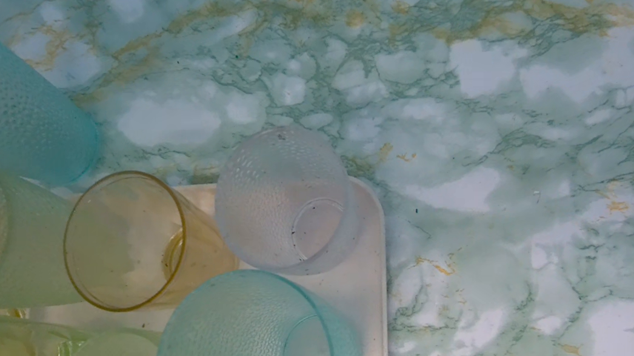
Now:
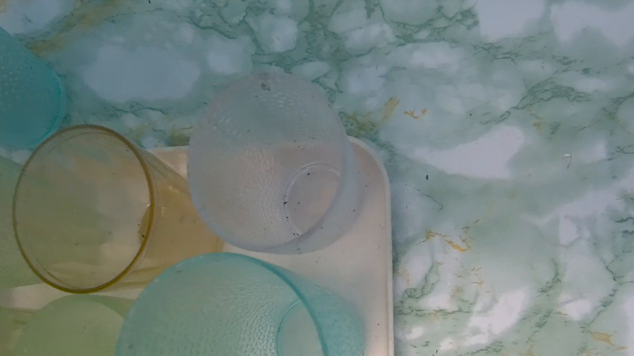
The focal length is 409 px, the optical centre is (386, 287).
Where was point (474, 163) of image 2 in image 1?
[457, 199]
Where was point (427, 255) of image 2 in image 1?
[417, 278]
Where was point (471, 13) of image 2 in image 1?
[453, 74]
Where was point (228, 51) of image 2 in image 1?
[246, 104]
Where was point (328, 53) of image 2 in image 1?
[332, 106]
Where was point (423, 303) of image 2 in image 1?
[414, 320]
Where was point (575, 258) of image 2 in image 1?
[545, 280]
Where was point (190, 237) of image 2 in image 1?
[211, 261]
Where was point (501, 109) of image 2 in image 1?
[480, 153]
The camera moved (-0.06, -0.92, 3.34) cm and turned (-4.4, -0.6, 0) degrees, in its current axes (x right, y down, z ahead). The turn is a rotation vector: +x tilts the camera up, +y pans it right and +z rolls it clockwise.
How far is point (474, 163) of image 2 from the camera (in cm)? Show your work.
Same point in image 1: (457, 199)
Lens distortion: small, but non-square pixels can throw off triangulation
Depth by eye ≈ 24.6 cm
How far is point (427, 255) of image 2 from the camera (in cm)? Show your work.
Same point in image 1: (417, 278)
Lens distortion: small
Without the rotation = (417, 278) rotated by (4.4, 0.6, 0) degrees = (421, 246)
Shift in y = 246 − 255 = -9 px, too small to triangulate
Depth by eye ≈ 24.8 cm
